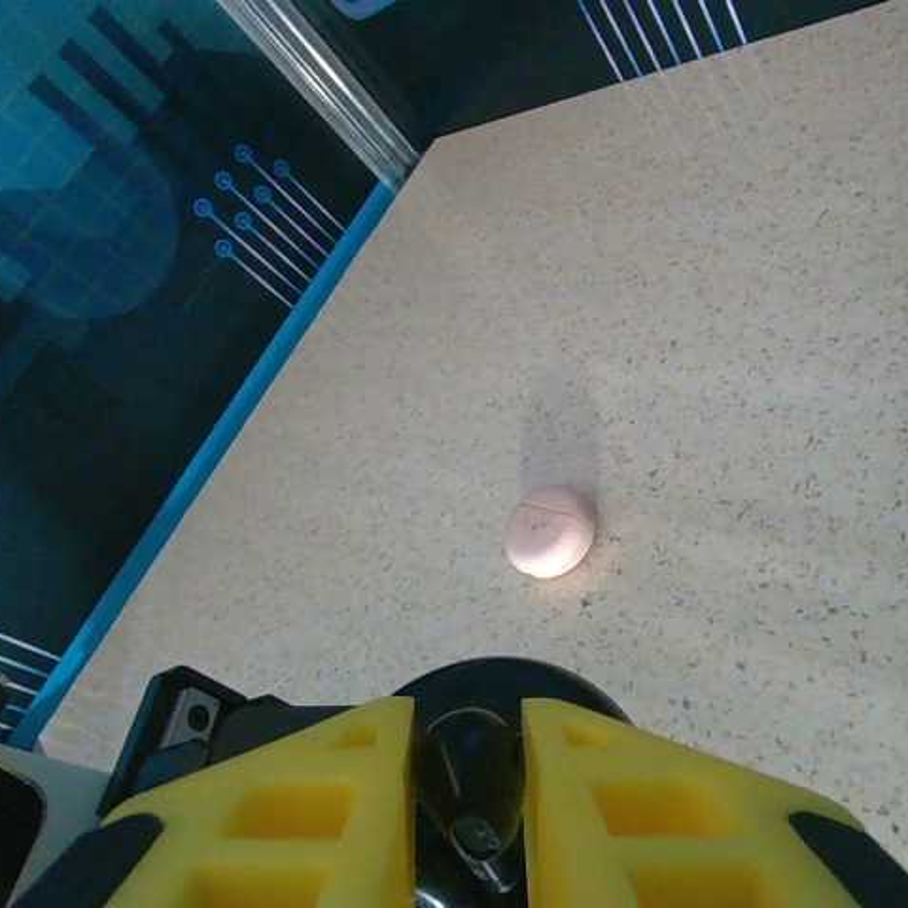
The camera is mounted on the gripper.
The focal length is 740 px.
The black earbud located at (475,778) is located 12mm from the end effector's fingertips.
